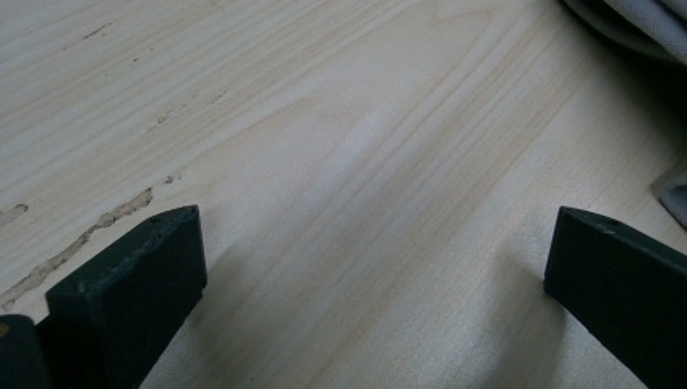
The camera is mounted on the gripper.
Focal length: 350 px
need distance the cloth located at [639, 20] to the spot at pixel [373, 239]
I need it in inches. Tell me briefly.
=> Roughly 4.7 in.
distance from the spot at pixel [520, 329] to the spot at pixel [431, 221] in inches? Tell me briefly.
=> My estimate is 1.6 in.
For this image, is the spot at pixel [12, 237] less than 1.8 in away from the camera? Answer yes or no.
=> no
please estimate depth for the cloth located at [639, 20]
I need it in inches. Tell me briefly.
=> That's 4.8 in.
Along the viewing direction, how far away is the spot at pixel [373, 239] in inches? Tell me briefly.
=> Maybe 4.3 in.
